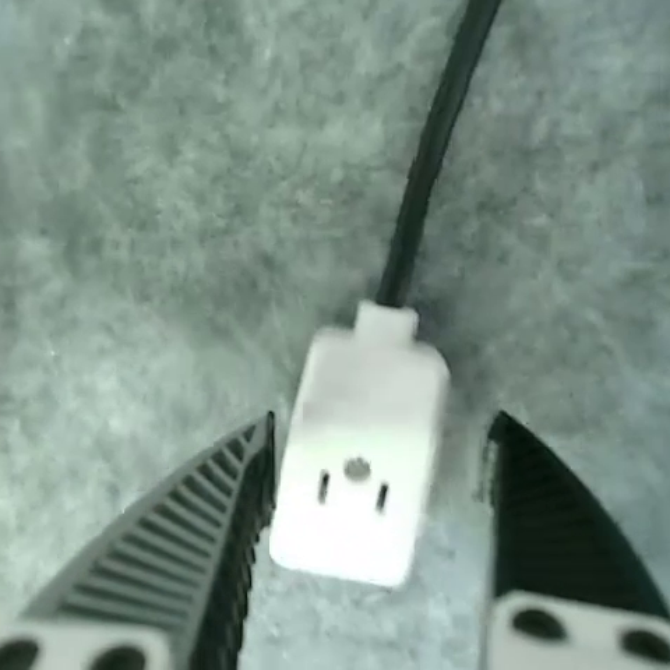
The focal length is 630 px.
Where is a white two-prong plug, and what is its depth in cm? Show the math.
Location: (367, 418)
Endpoints: (335, 576), (391, 308)
Span in the image = sqrt((391 - 335)^2 + (576 - 308)^2) = 274 px
True span: about 5.7 cm
Distance = focal length * true span / span in the image = 630 * 5.7 / 274 = 13.1 cm
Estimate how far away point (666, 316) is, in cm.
12.9
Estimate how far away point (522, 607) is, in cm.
7.4
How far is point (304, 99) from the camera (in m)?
0.122
